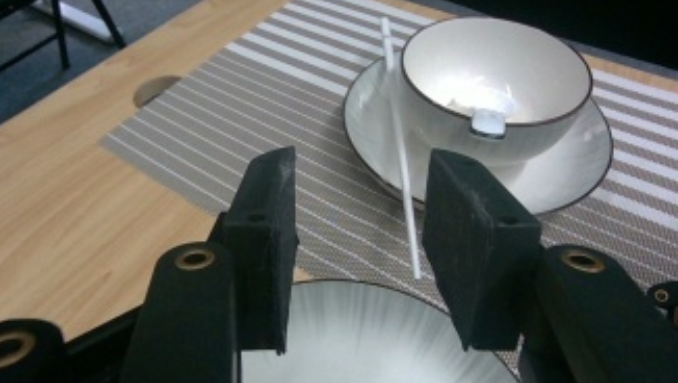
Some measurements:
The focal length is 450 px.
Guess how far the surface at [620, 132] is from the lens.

Approximately 349 mm.

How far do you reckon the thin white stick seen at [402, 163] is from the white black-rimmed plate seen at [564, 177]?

They're about 112 mm apart.

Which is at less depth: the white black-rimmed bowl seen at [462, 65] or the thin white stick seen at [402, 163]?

The thin white stick is in front.

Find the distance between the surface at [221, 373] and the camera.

51 mm or so.

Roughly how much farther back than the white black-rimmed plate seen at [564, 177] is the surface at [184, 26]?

Around 148 mm, I think.

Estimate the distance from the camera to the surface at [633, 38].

Approximately 1132 mm.

